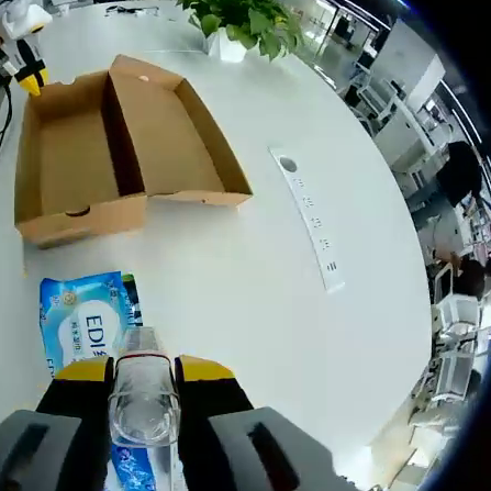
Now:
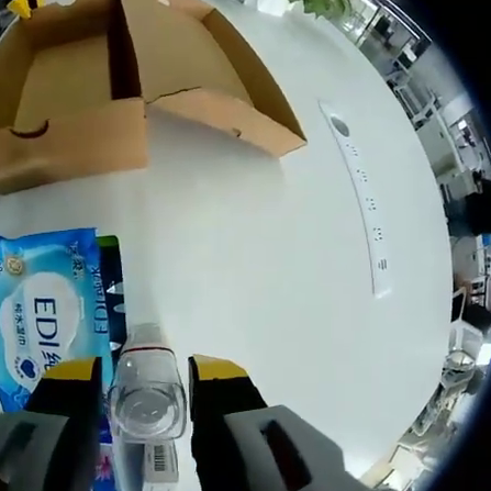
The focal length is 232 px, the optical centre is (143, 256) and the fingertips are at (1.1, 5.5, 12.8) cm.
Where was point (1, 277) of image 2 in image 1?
[58, 306]
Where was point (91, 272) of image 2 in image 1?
[123, 297]
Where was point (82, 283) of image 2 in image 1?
[118, 304]
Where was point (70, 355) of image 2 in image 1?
[113, 350]
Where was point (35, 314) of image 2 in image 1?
[87, 327]
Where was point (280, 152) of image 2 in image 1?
[236, 203]
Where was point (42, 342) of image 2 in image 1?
[93, 345]
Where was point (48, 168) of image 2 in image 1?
[84, 232]
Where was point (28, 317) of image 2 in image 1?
[82, 330]
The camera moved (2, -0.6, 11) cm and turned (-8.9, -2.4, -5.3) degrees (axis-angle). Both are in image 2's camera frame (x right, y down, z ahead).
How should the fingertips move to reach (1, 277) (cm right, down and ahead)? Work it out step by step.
In image 1: (58, 306)
Lens distortion: too large to triangulate
Depth by eye: about 15.8 cm
Right of the camera: about -11.2 cm
Down from the camera: about 1.7 cm
From the fingertips = (right, down, depth) - fingertips = (-11.2, 1.7, 15.8) - (1.1, 5.5, 12.8) = (-12.3, -3.8, 3.0) cm
Between the fingers? no
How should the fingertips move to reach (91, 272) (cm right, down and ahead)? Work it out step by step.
In image 1: (123, 297)
Lens distortion: small
Corrected for the turn = (123, 297) rotated by (8.9, 2.4, 5.3) degrees = (131, 259)
Shift in x = 131 - 91 = 40 px
Pixels from centre = 131 - 143 = -12 px
Depth = (focal length * move right - pixels from centre * move ahead) / shift = (232 * 2 - (-12) * 11) / 40 = (464 - (-132)) / 40 = 596 / 40 = 14.9 cm
Right of the camera = (x - centre x) * depth / focal length = (91 - 143) * 14.9 / 232 = -3.3 cm
Down from the camera = (y - centre y) * depth / focal length = (272 - 256) * 14.9 / 232 = 1.0 cm
From the fingertips = (right, down, depth) - fingertips = (-3.3, 1.0, 14.9) - (1.1, 5.5, 12.8) = (-4.4, -4.5, 2.1) cm
Between the fingers? no
